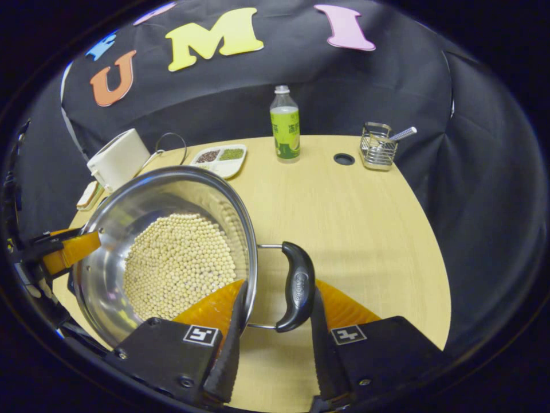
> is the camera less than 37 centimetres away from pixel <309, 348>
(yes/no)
yes
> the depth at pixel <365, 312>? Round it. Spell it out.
eight centimetres
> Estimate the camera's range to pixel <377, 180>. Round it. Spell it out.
thirty-eight centimetres
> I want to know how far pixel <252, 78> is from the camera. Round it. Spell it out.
forty-eight centimetres
